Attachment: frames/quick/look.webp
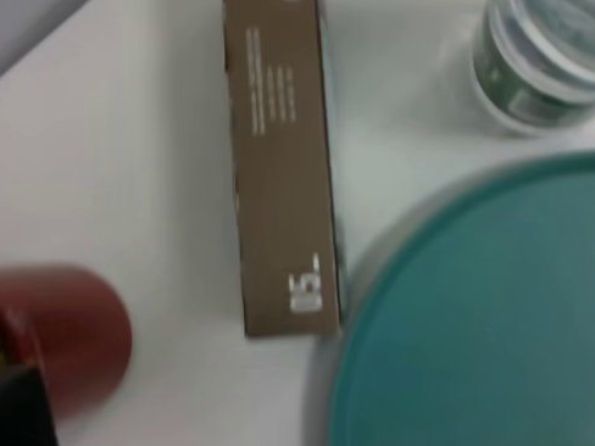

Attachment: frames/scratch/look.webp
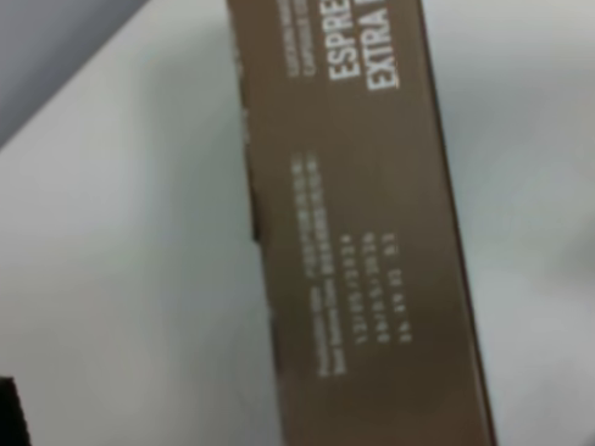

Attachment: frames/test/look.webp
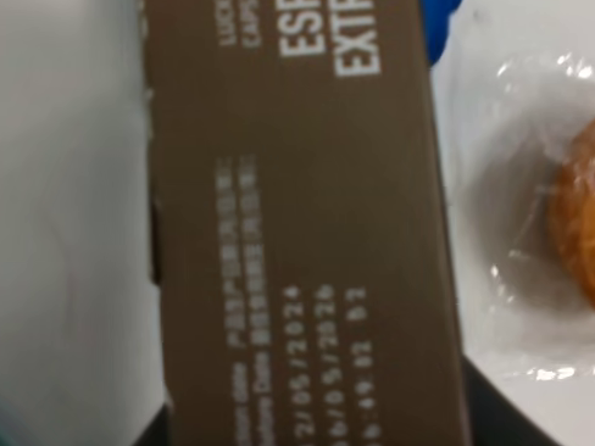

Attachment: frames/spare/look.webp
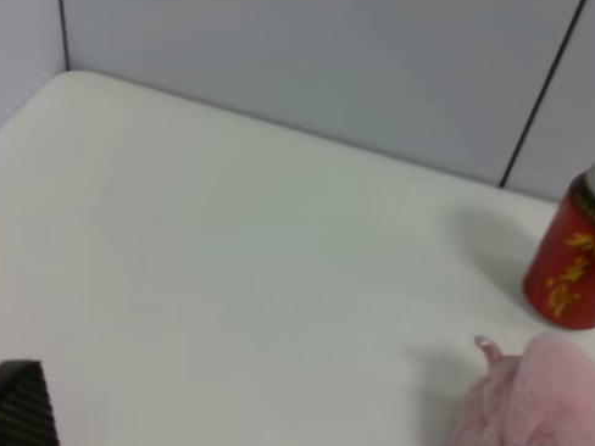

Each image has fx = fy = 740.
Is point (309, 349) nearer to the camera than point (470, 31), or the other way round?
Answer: point (309, 349)
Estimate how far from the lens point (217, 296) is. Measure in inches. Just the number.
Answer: 19.4
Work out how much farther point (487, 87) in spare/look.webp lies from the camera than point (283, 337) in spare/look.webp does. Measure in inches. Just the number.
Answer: 4.9
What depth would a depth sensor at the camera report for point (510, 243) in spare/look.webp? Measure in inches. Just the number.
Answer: 22.7
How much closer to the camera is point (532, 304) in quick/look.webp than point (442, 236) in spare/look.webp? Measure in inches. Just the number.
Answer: 11.0
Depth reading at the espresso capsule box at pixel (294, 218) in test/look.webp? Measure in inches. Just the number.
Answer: 3.1
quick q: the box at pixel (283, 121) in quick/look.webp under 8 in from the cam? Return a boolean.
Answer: false
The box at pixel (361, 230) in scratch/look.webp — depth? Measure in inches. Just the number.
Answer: 4.6
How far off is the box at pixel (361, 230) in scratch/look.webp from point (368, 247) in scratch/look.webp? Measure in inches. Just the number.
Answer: 0.1
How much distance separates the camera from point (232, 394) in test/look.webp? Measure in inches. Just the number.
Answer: 3.1
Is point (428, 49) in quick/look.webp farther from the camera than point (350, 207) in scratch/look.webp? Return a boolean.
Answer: true
